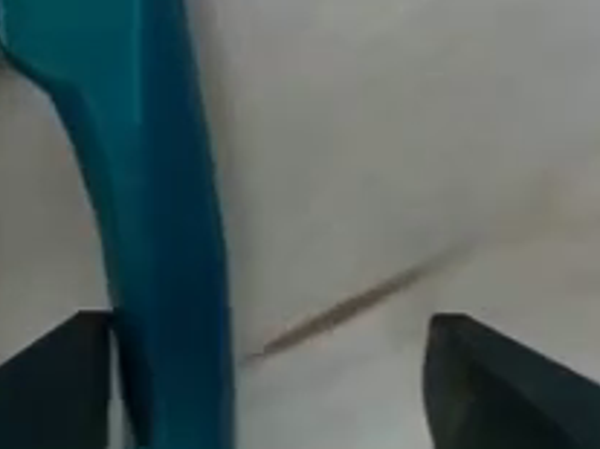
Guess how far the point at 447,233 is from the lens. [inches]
4.5
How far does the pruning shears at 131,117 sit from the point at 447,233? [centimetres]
4.1
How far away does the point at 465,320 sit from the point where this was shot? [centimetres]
10.8
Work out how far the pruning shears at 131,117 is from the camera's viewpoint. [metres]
0.096
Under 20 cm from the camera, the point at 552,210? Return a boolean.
true
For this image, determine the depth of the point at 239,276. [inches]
4.5
